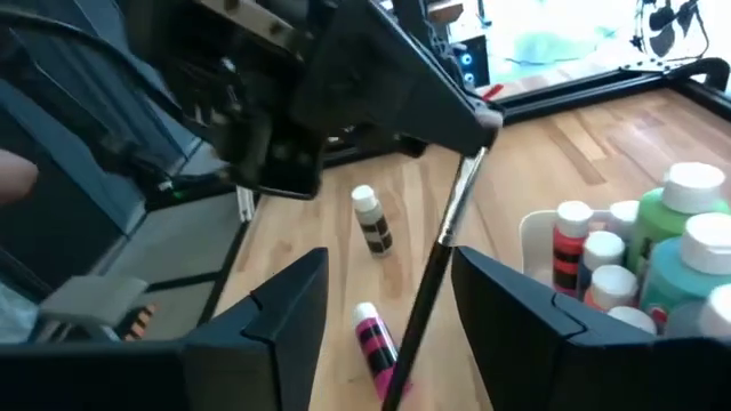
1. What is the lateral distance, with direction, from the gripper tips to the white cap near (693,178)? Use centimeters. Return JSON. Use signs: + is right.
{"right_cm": 19.5}
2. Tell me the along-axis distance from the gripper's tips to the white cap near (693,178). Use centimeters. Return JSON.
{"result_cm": 12.4}
